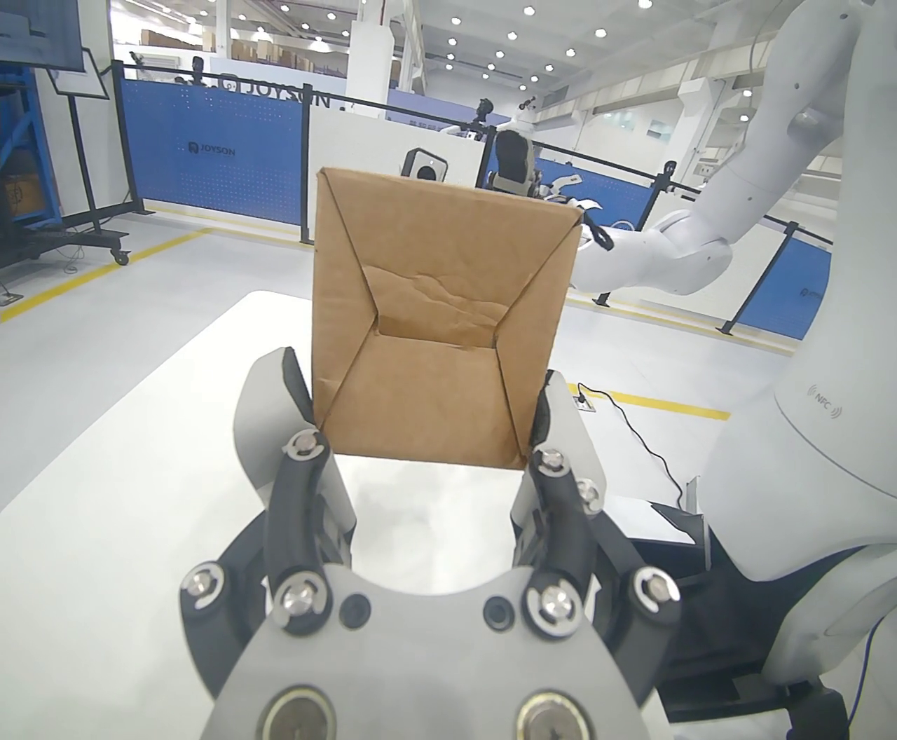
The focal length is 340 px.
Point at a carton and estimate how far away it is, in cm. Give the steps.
Position in the image: (434, 314)
Edges: (413, 460), (451, 186)
Span in pixels = √((451 - 413)² + (460 - 186)²) = 277 px
True span ≈ 8.6 cm
Distance from the camera = focal length × true span / span in pixels = 340 × 8.6 / 277 = 10.6 cm
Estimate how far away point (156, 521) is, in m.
0.293
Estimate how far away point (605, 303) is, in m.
3.287
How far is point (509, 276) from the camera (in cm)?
10.1
